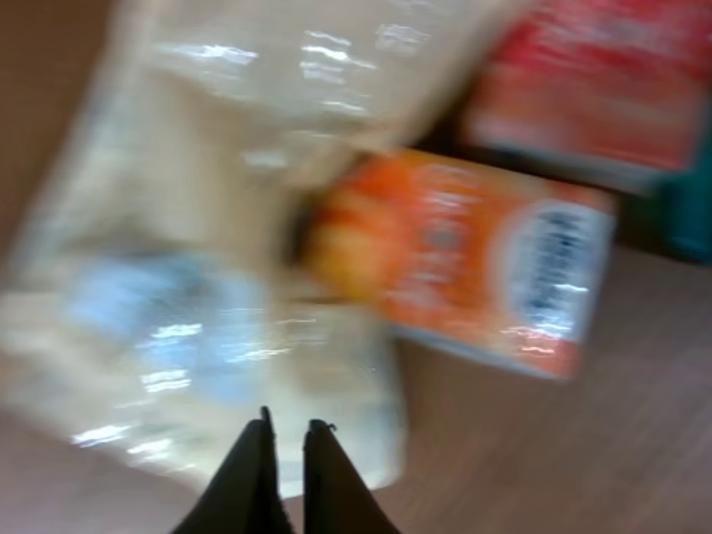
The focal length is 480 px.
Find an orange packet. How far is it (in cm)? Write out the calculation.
Position in the image: (456, 242)
Opposite edges: (433, 344), (476, 163)
Size in the image = √((476 - 433)² + (344 - 163)²) = 186 px
True size ≈ 5.2 cm
Distance = focal length · true size / size in the image = 480 · 5.2 / 186 = 13.4 cm
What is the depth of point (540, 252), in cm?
12.9
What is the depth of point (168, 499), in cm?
16.3
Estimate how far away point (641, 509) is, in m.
0.139
